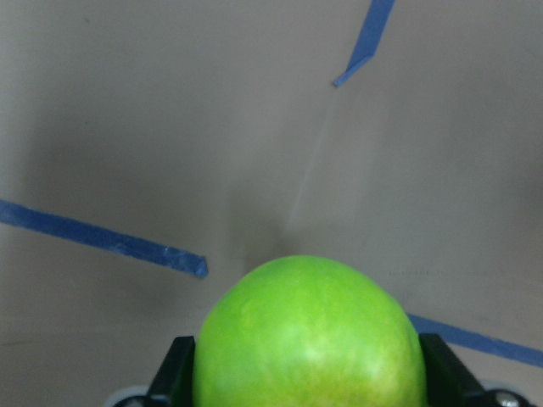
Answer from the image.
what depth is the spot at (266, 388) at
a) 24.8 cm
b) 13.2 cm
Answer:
b
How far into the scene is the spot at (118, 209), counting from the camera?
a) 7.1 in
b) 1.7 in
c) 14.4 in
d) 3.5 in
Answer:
a
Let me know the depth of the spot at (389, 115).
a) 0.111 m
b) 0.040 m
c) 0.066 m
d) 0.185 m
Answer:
d
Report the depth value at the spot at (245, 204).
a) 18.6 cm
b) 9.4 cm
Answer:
a
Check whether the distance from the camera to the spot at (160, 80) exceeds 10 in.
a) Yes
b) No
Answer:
b
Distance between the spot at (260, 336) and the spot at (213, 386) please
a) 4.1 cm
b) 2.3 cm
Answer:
b
